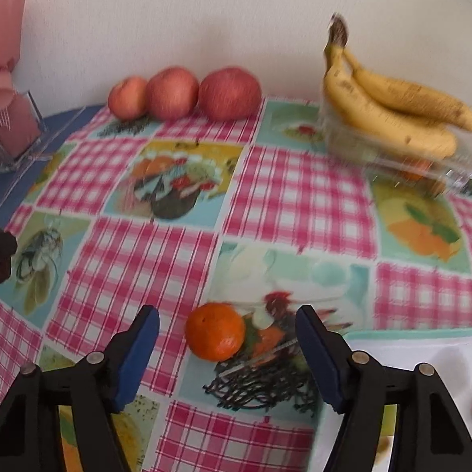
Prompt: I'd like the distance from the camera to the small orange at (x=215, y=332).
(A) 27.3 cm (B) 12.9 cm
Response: B

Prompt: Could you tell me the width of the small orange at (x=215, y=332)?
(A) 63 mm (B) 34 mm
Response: B

